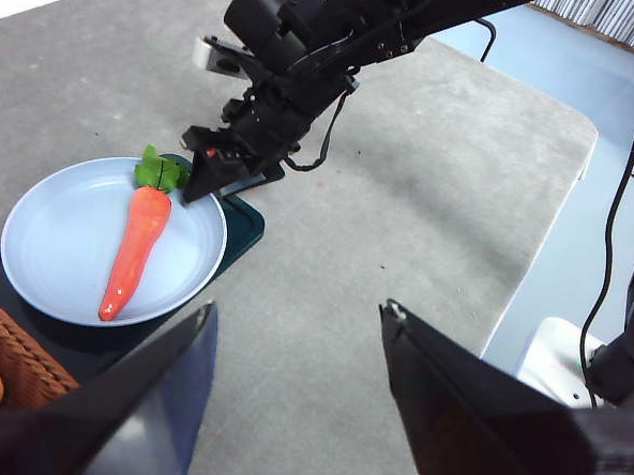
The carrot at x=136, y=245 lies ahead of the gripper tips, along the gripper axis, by 32 centimetres.
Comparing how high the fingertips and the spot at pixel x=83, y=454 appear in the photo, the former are higher.
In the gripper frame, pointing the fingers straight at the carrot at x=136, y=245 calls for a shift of 16 centimetres to the left and 12 centimetres down.
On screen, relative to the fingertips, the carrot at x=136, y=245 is higher.
